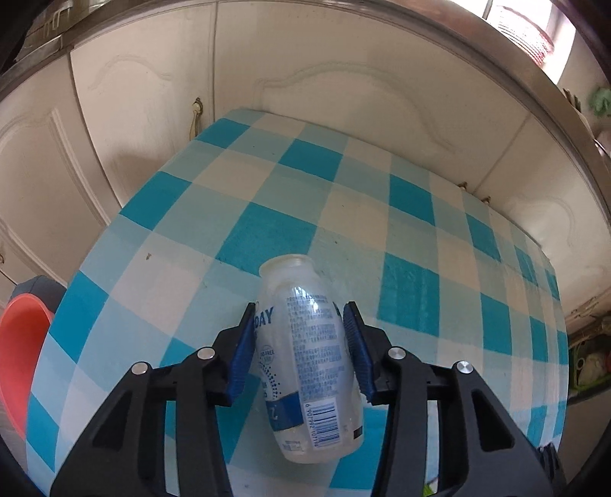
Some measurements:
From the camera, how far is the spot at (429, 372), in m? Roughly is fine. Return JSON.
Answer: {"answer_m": 0.07}
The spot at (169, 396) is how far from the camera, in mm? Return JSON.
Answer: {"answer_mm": 61}
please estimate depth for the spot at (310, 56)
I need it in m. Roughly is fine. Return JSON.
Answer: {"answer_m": 0.20}
